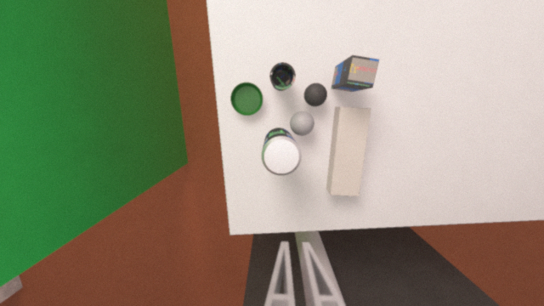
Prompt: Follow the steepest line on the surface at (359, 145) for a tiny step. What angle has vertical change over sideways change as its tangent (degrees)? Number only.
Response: 0

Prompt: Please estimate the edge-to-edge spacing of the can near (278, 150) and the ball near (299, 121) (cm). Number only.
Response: 0.6

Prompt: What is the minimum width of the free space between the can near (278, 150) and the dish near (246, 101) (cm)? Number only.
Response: 4.0

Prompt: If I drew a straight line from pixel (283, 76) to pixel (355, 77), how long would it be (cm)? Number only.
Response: 12.6

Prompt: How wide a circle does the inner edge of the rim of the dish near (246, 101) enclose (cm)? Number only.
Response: 5.5

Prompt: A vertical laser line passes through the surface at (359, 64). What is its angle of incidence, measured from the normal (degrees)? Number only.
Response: 0

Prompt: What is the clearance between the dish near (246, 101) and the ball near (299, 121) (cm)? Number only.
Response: 5.6

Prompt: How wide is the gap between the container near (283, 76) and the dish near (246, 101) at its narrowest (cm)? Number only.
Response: 2.2

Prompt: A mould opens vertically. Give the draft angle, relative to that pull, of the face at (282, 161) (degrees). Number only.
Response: 90

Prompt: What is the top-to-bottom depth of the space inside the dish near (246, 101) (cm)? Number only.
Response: 1.1

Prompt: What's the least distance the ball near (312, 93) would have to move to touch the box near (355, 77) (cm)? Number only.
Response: 1.3

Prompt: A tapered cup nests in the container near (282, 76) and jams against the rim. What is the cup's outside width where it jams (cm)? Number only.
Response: 3.3

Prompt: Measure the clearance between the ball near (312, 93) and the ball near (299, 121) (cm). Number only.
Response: 1.3

